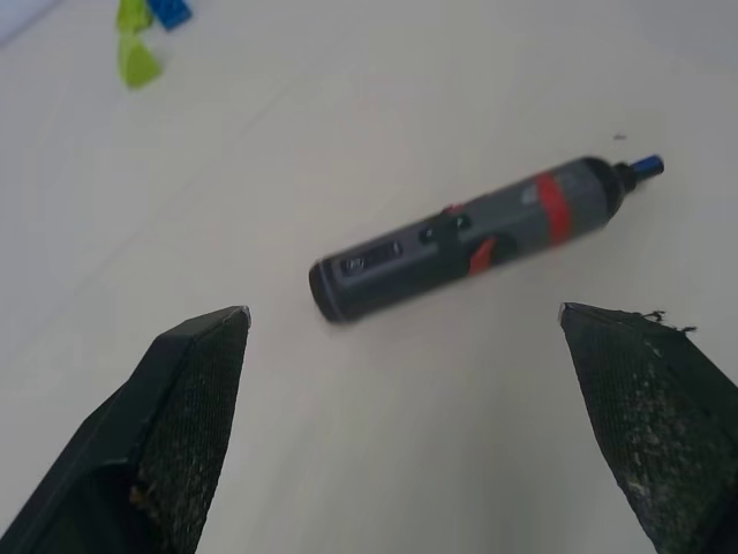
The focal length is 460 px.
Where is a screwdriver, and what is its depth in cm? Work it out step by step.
Pixel: (474, 236)
Edge pixels: (314, 297), (664, 165)
Apparent size = √((664 - 314)² + (297 - 165)²) = 374 px
Actual size ≈ 17.1 cm
Distance from the camera = focal length × actual size / apparent size = 460 × 17.1 / 374 = 21.0 cm
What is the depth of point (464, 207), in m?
0.209
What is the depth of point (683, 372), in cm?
6.6
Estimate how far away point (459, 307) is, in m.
0.220
